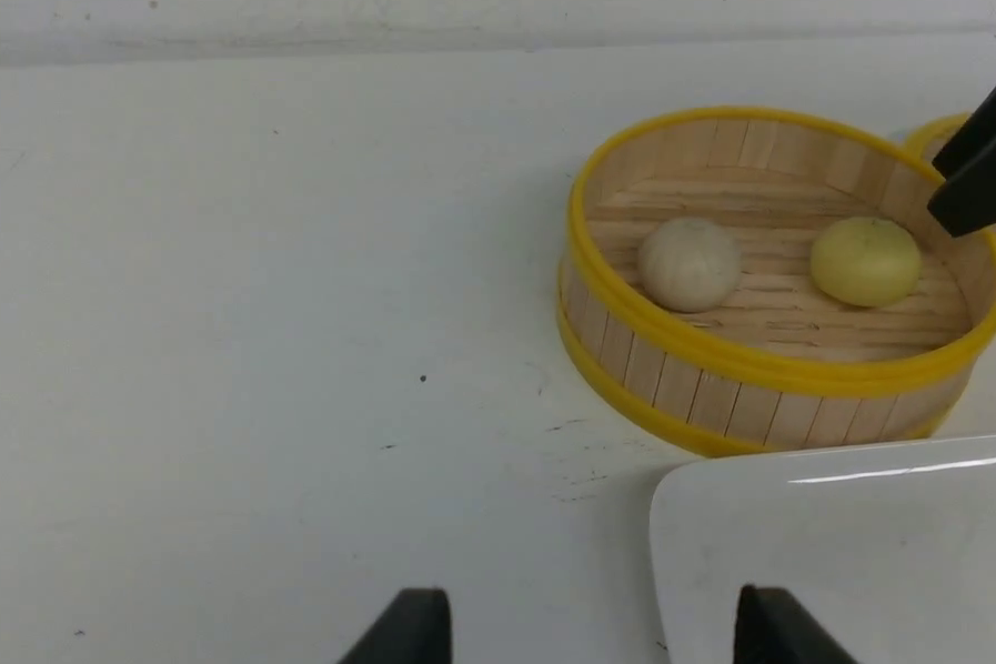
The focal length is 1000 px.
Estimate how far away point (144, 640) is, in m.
0.39
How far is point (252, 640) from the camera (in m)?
0.39
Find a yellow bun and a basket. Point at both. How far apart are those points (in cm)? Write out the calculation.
Yellow bun: at (865, 259), depth ≈ 51.5 cm
Basket: at (791, 370), depth ≈ 44.1 cm
Gap across the image ≈ 8.1 cm
Depth gap = 51.5 - 44.1 = 7.4 cm
Total distance = √(gap across the image² + depth gap²) = √(8.1² + 7.4²) = 11.0 cm
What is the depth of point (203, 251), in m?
0.55
